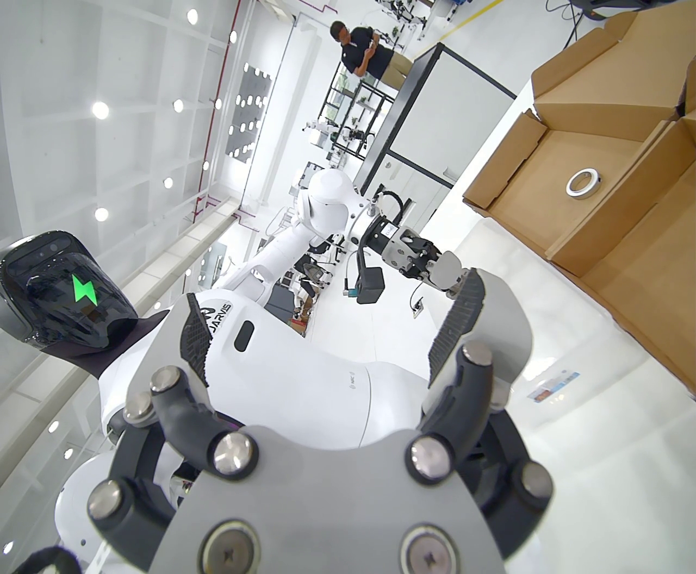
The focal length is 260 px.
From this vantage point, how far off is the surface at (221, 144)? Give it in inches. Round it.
I'd say 254 inches.
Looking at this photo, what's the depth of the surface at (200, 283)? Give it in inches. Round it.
The camera is 261 inches from the surface at (200, 283).
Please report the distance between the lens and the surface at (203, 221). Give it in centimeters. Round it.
I'd say 661 centimeters.
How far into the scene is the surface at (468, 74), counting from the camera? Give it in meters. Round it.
Looks like 0.83 meters.
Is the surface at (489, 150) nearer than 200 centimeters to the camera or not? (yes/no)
yes
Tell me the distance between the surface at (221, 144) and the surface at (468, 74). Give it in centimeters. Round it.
It's about 703 centimeters.
